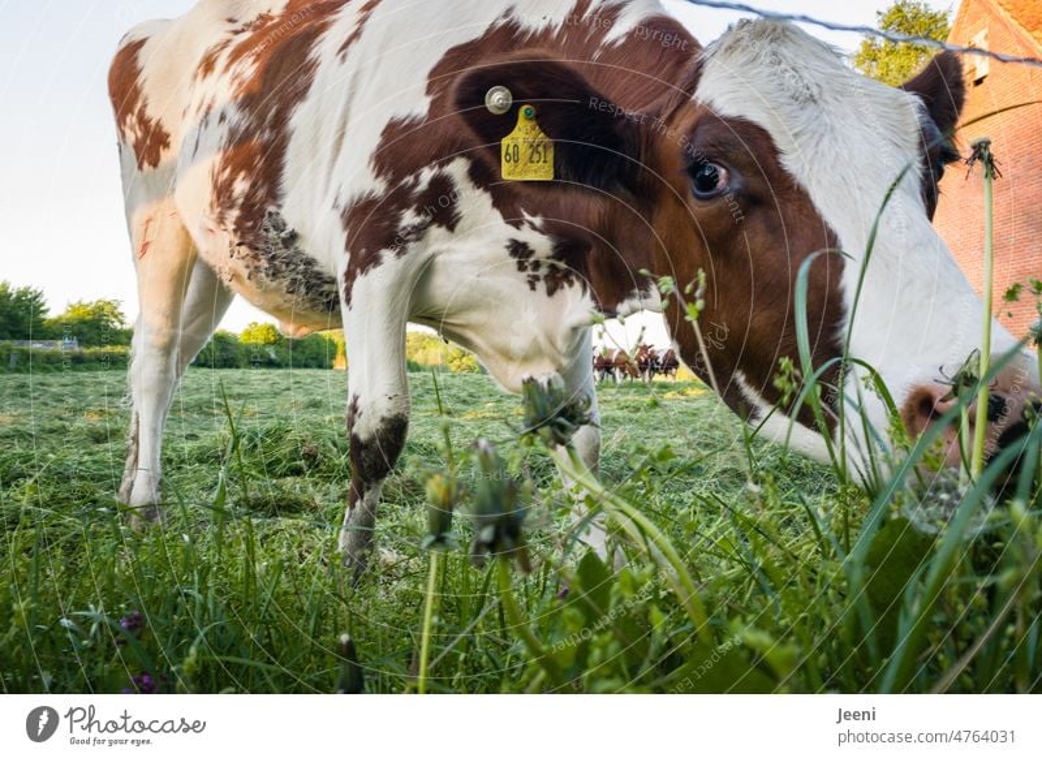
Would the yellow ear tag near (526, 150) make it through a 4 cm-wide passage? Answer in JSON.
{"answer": false}
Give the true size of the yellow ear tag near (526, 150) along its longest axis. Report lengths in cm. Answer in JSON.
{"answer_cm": 7.6}
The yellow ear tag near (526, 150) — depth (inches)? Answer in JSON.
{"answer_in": 49.4}
